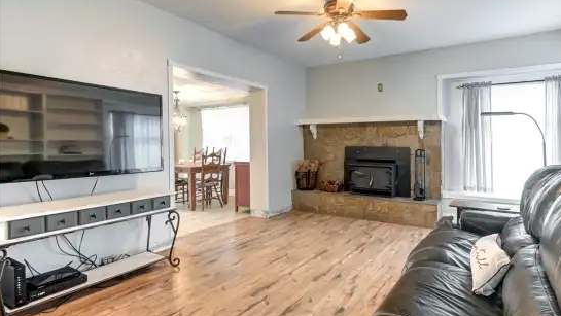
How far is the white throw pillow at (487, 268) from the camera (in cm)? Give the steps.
Edges: (483, 235), (488, 296)
Real span ≈ 29.5 cm
Span in the image = sqrt((488 - 483)^2 + (296 - 235)^2) = 61 px
Focal length ≈ 320 px
Distance = focal length * real span / span in the image = 320 * 29.5 / 61 = 154.8 cm
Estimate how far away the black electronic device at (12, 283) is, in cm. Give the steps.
Edges: (9, 257), (12, 308)
Real span ≈ 33.4 cm
Span in the image = sqrt((12 - 9)^2 + (308 - 257)^2) = 51 px
Distance = focal length * real span / span in the image = 320 * 33.4 / 51 = 209.6 cm
